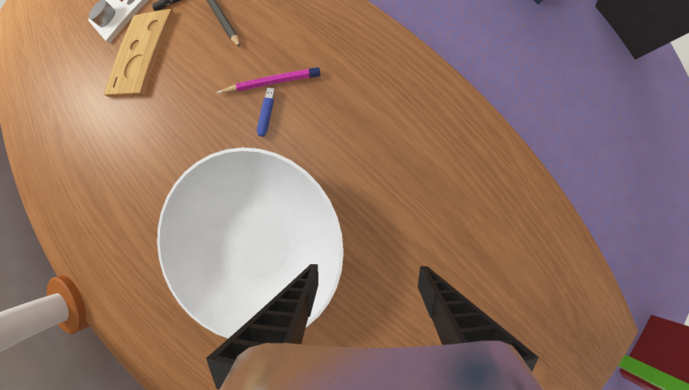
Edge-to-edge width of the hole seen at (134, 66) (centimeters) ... 3.7 centimetres
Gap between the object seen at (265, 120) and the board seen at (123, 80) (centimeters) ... 16.9 centimetres
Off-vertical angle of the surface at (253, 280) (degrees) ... 86°
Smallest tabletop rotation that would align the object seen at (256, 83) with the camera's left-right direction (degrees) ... 9°
